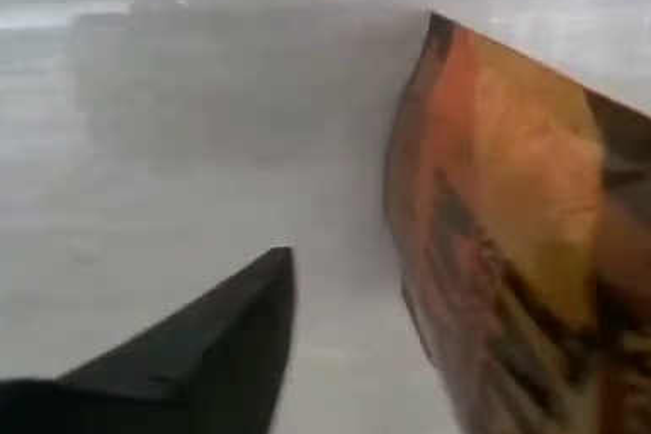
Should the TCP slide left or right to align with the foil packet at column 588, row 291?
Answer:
right
